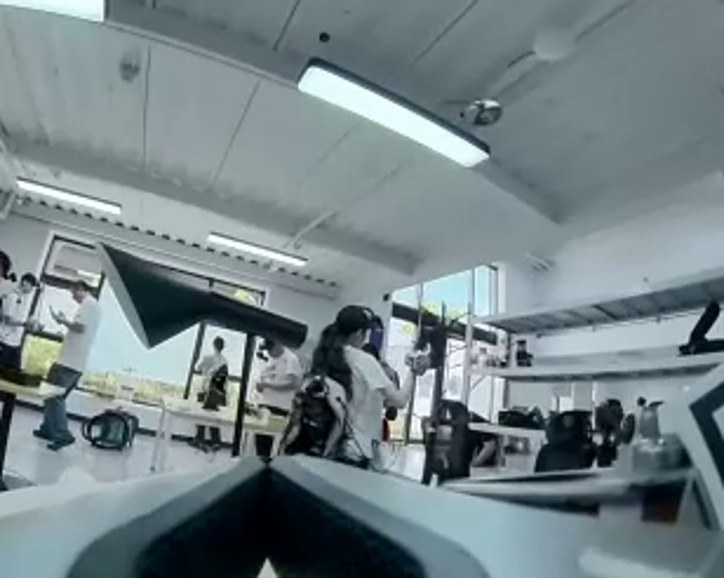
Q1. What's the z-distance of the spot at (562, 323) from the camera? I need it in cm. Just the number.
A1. 260.5

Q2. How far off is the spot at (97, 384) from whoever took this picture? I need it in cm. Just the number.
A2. 353.8

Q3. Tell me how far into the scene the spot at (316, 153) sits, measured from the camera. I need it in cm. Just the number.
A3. 248.4

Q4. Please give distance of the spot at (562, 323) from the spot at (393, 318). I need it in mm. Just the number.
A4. 2671

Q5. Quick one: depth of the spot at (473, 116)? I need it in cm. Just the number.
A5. 162.0

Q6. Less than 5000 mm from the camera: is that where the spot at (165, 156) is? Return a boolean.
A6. true

